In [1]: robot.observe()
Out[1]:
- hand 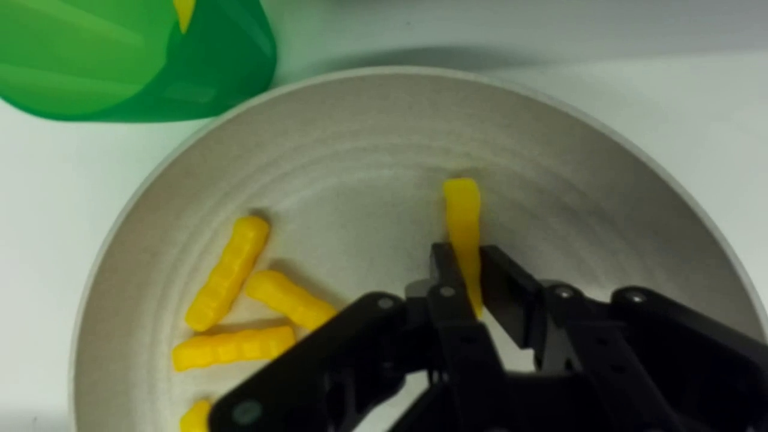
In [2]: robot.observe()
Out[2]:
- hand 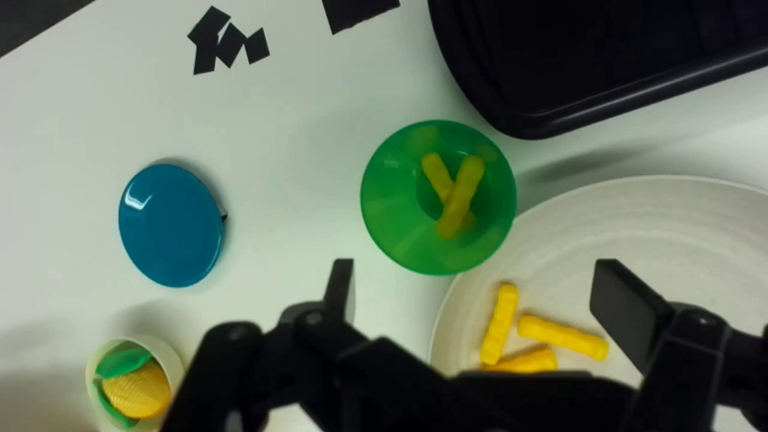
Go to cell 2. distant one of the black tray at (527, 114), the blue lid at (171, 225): the blue lid
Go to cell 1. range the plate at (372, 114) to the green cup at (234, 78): 1.9 inches
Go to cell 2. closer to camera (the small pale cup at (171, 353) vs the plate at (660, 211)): the plate
